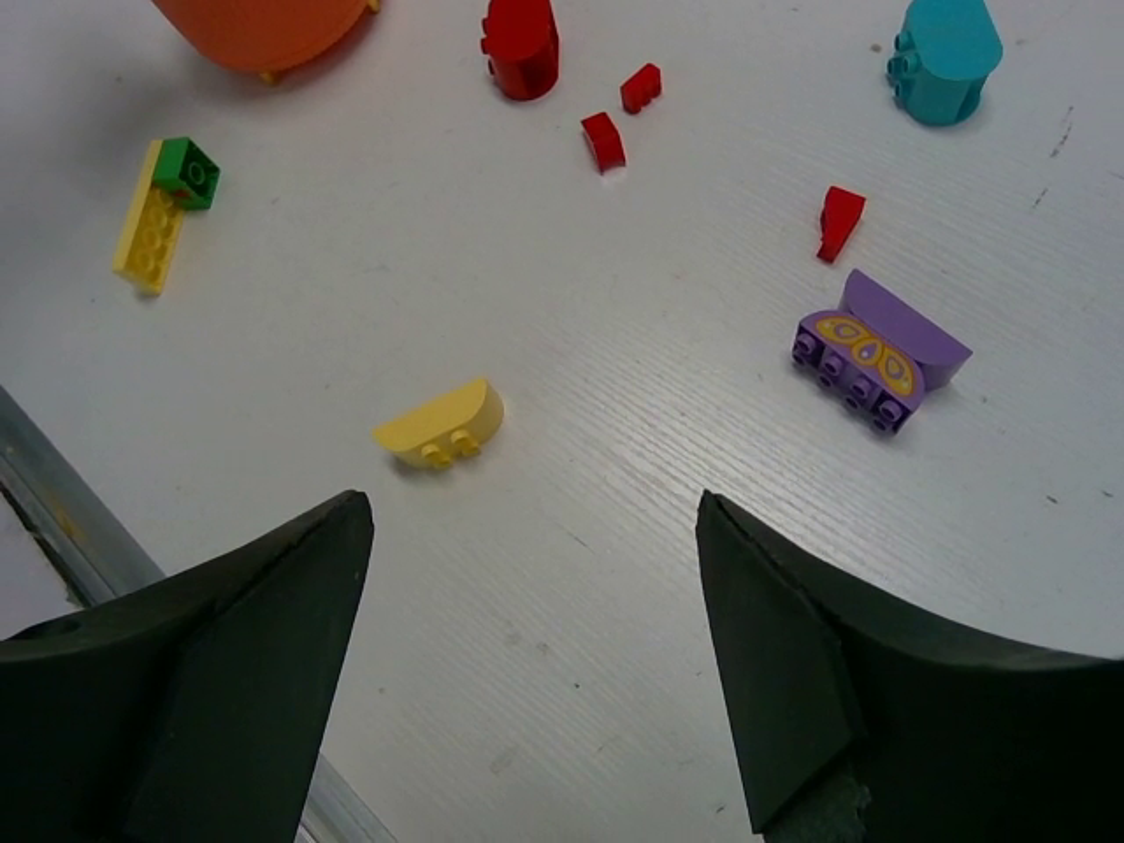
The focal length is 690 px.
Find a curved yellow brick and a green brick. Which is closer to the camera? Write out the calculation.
Curved yellow brick: at (446, 429), depth ~ 33.3 cm
Green brick: at (185, 174), depth ~ 43.5 cm
Depths: 33.3 < 43.5
Closer to the camera: curved yellow brick
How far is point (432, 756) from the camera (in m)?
0.316
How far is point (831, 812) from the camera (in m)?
0.079
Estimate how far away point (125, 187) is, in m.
0.476
